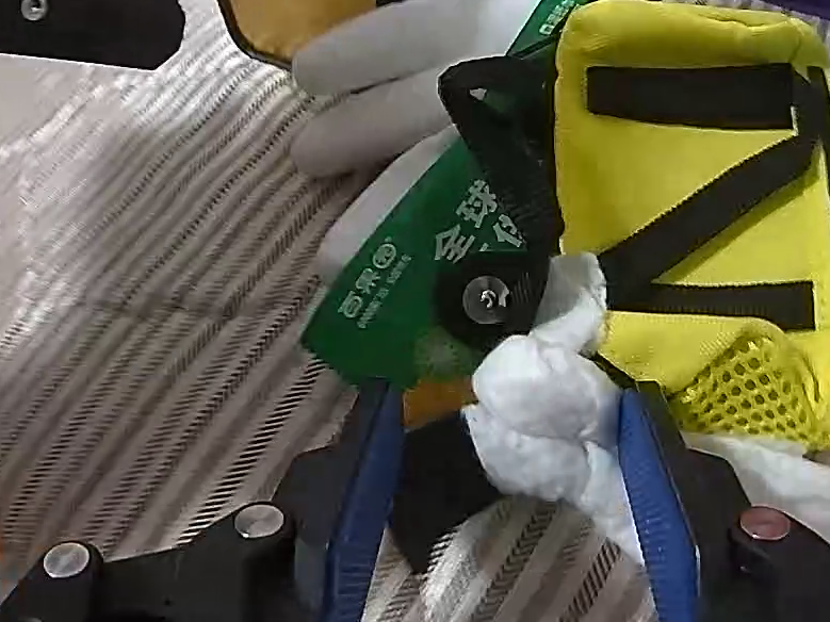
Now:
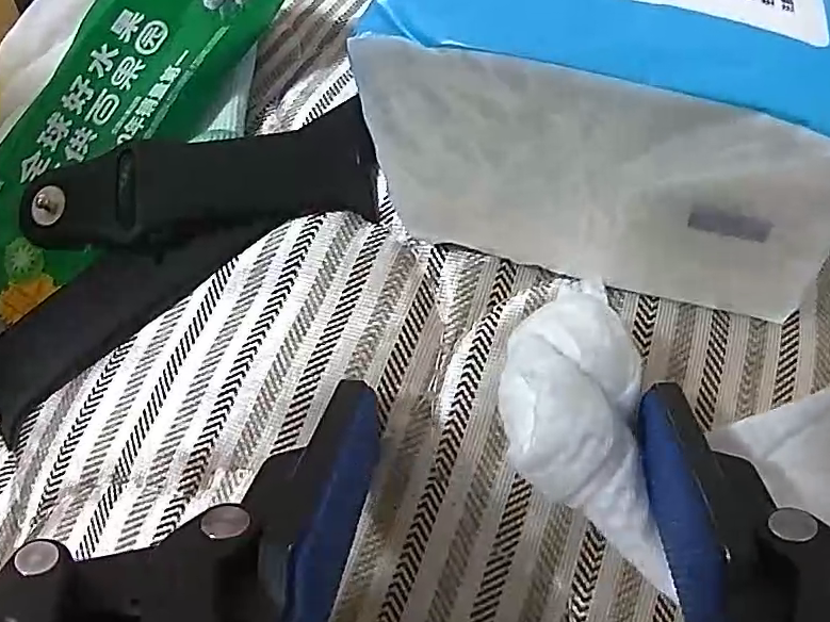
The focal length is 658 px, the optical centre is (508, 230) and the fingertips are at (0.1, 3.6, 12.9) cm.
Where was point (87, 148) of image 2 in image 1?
[519, 229]
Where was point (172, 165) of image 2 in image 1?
[630, 275]
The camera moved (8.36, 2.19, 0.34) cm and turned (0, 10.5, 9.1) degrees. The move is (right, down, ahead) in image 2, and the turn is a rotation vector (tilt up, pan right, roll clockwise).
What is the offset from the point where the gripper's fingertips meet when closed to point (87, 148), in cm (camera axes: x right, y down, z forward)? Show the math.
In image 1: (519, 229)
Lens distortion: too large to triangulate
Depth by eye ≈ 14.3 cm
Right of the camera ≈ -10.8 cm
Down from the camera ≈ -2.1 cm
From the fingertips = (right, down, depth) - fingertips = (-10.8, -2.1, 14.3) - (0.1, 3.6, 12.9) = (-10.9, -5.7, 1.4) cm
Between the fingers? no
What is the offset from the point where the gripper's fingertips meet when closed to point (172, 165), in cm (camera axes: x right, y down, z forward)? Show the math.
In image 1: (630, 275)
Lens distortion: too large to triangulate
Depth by eye ≈ 14.2 cm
Right of the camera ≈ -8.0 cm
Down from the camera ≈ -1.5 cm
From the fingertips = (right, down, depth) - fingertips = (-8.0, -1.5, 14.2) - (0.1, 3.6, 12.9) = (-8.1, -5.1, 1.3) cm
Between the fingers? no
